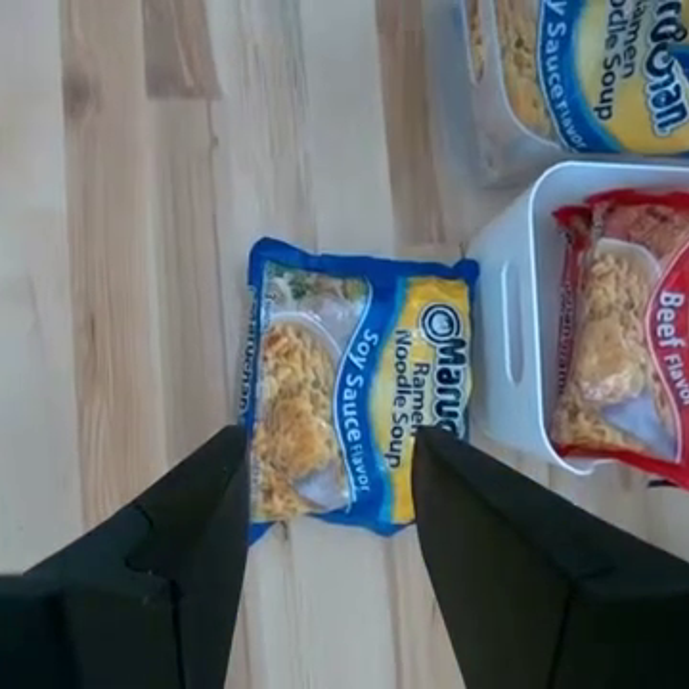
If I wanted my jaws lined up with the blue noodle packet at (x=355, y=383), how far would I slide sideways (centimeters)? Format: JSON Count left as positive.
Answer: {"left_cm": -2.9}
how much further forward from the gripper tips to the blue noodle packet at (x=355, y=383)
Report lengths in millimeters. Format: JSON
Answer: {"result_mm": 183}
